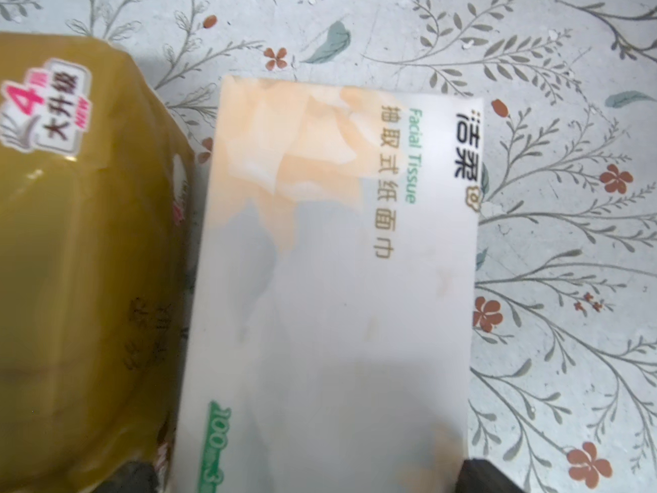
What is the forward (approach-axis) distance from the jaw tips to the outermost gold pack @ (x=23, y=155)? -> 2.7 centimeters.
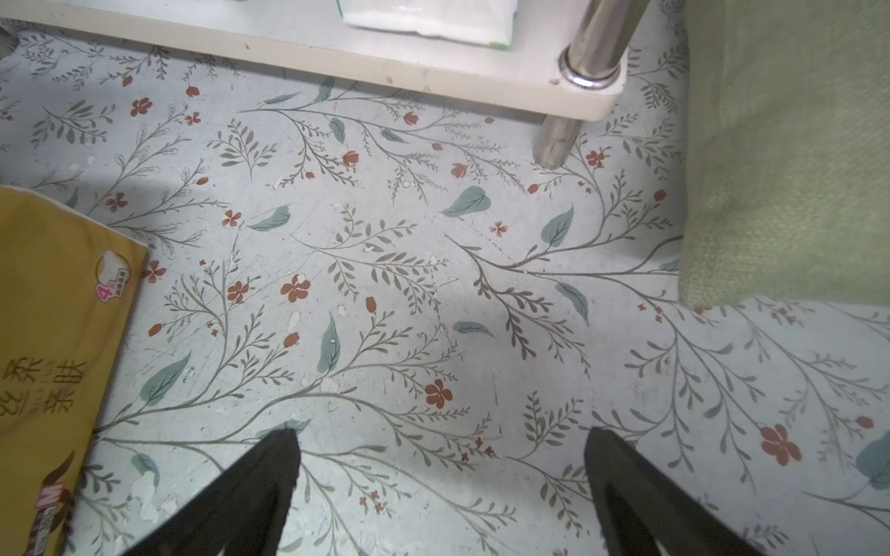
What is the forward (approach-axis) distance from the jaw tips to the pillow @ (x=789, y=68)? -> 9.5 centimeters.
